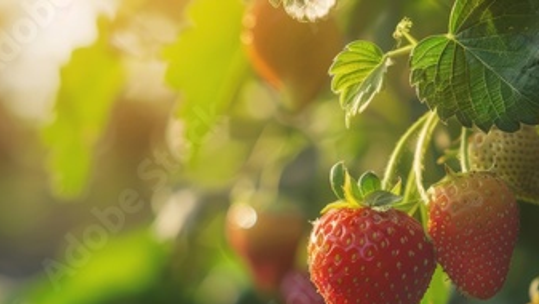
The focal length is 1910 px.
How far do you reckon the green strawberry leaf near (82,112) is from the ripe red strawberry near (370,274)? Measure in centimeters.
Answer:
approx 34.5 cm
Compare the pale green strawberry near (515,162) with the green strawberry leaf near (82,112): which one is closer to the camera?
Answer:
The pale green strawberry is closer.
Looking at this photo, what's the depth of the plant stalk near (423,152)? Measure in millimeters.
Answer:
452 mm.
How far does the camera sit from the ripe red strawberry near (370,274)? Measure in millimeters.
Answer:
Estimated at 463 mm.
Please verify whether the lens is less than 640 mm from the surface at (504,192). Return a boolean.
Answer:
True
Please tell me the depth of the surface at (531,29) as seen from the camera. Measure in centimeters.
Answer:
Its depth is about 42.7 cm.
